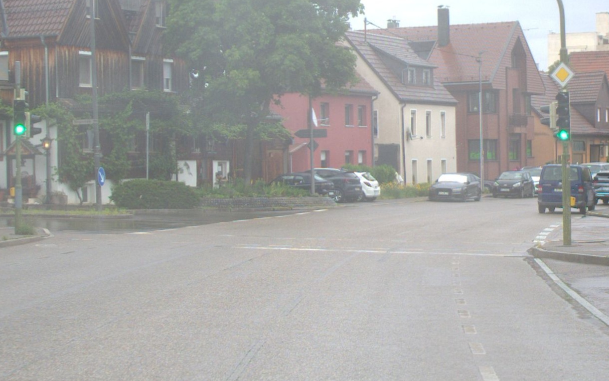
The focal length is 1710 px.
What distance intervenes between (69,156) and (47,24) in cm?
505

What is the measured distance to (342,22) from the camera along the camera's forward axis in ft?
218

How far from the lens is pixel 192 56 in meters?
65.6

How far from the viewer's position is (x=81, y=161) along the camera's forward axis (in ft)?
209

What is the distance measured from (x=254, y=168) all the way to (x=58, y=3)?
1551cm

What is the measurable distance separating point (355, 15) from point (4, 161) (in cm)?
1500

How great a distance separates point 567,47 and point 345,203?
32474 millimetres

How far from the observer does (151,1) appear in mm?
68832

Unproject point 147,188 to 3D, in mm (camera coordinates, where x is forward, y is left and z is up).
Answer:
(62201, 5716, 56)

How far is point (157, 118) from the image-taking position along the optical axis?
68.8 metres

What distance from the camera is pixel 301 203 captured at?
66225 mm

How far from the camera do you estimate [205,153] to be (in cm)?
7267

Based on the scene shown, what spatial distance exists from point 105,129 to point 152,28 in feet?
18.5

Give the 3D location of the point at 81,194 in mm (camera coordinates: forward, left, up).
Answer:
(64191, 8366, -156)

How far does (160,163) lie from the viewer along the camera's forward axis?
68861mm

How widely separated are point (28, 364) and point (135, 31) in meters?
54.5

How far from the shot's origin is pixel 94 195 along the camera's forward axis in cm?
6496

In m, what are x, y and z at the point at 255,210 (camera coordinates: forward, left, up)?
(63.69, 1.82, -0.75)
